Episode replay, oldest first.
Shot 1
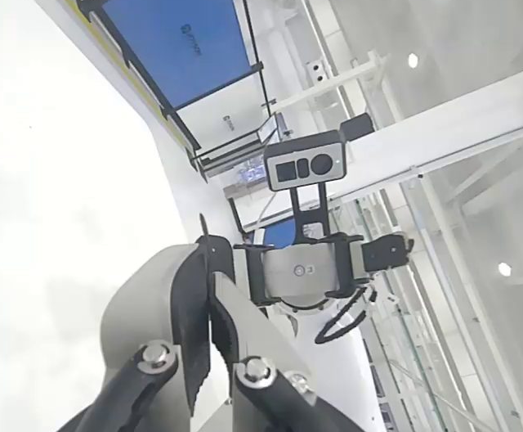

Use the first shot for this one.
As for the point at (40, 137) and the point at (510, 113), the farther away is the point at (510, 113).
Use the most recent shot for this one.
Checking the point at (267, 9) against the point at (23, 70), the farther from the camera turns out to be the point at (267, 9).
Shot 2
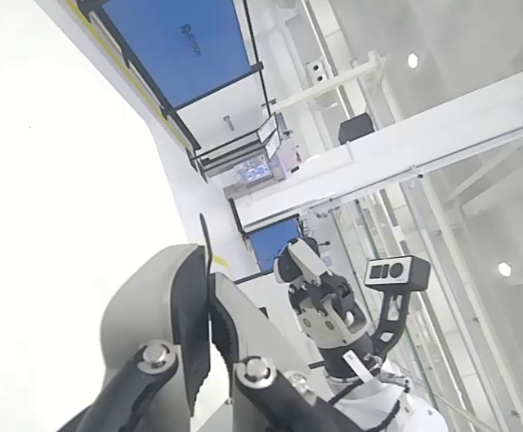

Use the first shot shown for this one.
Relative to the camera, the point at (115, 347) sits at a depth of 0.09 m.
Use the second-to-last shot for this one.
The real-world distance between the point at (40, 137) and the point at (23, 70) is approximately 0.08 m.
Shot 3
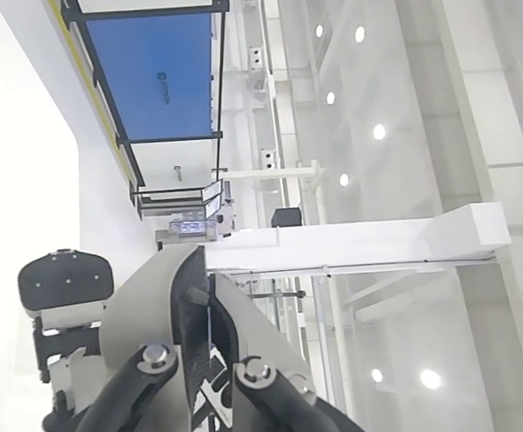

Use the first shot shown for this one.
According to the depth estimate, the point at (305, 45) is 4.55 m from the camera.
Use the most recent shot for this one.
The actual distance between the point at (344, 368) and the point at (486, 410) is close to 1.69 m.
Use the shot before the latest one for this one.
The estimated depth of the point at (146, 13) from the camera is 2.13 m.
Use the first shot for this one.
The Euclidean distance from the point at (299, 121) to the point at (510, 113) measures 2.06 m.
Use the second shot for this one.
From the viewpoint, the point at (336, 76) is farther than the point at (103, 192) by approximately 3.95 m.
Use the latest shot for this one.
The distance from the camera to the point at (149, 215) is 3.67 m.
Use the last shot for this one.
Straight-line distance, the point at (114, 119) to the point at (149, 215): 1.29 m.
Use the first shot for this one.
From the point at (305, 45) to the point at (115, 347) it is 4.88 m.
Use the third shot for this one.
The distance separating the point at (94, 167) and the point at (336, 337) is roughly 3.60 m.
